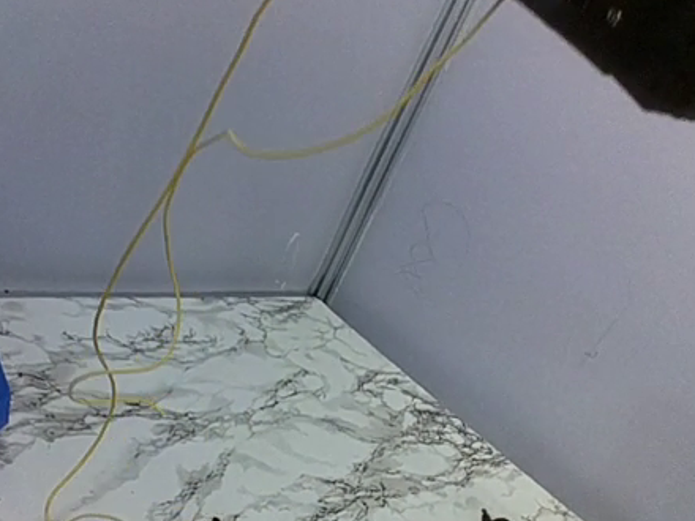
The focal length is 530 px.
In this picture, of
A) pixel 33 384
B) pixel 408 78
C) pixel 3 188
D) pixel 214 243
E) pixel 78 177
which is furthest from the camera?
pixel 408 78

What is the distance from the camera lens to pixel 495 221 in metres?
0.772

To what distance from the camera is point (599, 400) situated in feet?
2.153

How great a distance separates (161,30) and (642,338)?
0.697 m

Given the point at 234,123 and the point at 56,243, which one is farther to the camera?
the point at 234,123

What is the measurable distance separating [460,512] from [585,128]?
1.738 feet

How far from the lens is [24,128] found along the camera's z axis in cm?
47.6

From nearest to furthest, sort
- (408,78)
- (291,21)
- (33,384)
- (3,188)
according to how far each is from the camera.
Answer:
(33,384) < (3,188) < (291,21) < (408,78)

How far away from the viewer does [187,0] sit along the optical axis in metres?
0.527

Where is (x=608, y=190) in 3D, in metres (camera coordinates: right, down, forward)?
(0.355, -0.097, 0.663)

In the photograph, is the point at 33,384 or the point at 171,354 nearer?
the point at 33,384

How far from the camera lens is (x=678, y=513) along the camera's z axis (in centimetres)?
56.7

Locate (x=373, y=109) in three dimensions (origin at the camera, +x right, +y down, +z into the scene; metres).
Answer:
(0.041, -0.238, 0.820)

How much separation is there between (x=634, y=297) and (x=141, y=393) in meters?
0.608

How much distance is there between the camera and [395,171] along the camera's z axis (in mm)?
888

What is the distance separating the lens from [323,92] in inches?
28.89

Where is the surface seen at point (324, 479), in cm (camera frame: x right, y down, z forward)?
(-2.3, 21.6, 49.8)

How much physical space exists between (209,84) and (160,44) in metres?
0.086

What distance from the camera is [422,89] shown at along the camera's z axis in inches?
33.34

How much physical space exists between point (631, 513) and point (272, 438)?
506mm

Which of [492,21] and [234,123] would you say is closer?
[234,123]

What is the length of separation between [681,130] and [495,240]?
0.317 m

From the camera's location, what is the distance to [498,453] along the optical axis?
673mm
